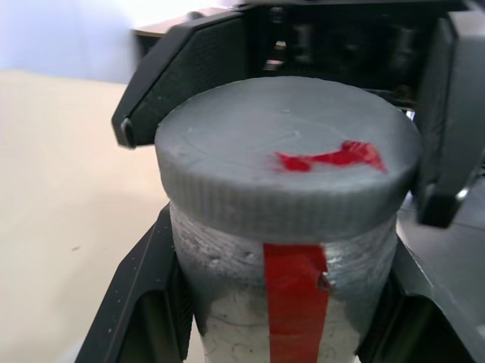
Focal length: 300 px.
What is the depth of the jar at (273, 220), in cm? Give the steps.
Physical size ≈ 4.4 cm
Edges: (171, 220), (395, 220)
Size in the image = 395 - 171 = 224 px
Distance from the camera = focal length * physical size / size in the image = 300 * 4.4 / 224 = 5.9 cm
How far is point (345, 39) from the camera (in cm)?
9.9
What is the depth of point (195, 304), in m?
0.067
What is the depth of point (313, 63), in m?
0.107
